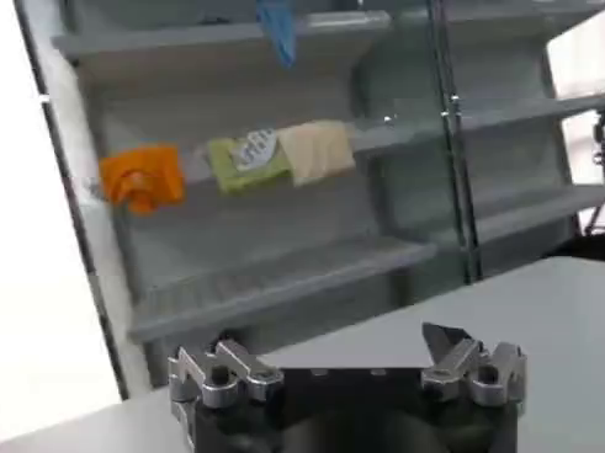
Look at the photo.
Camera distance of pixel x=309, y=250?
Answer: Approximately 4.8 feet.
Looking at this photo, what's the depth of pixel x=264, y=79?
Answer: About 4.8 feet from the camera.
How far is pixel x=308, y=293 from where the picture was taken?
Answer: 3.7 feet or so.
